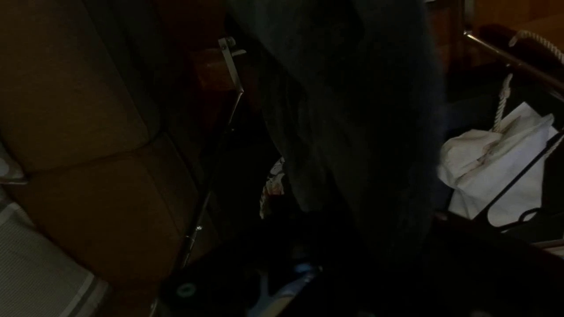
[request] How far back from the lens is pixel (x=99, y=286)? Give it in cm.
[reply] 106.1 cm
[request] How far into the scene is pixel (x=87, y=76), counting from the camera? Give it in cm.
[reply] 66.6 cm
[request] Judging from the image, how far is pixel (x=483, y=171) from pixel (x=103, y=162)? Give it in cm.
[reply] 88.2 cm
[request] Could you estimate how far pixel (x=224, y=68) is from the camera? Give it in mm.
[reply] 1134 mm
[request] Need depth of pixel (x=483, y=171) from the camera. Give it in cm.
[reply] 71.3 cm
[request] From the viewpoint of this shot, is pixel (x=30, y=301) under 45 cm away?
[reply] No
